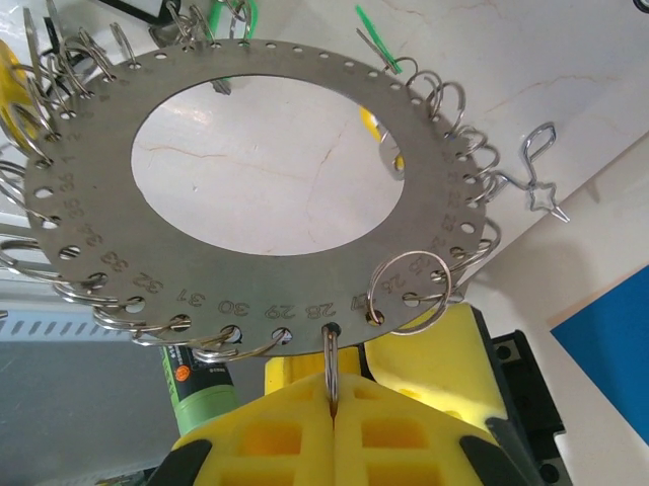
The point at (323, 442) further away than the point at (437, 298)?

no

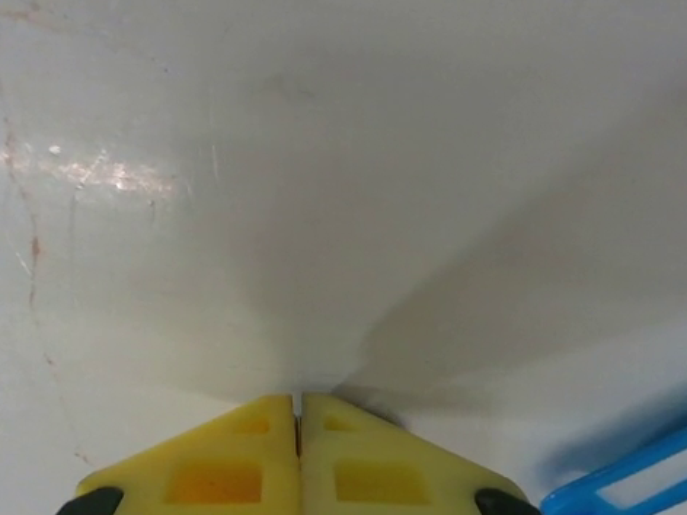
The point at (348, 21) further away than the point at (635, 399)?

no

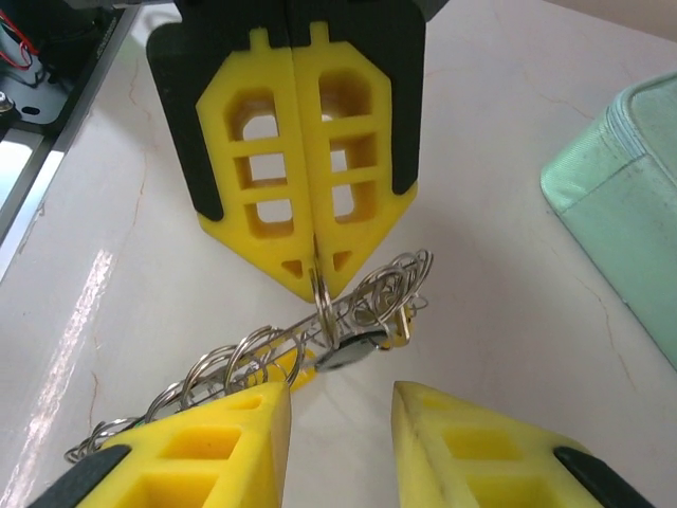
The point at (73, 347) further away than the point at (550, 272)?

no

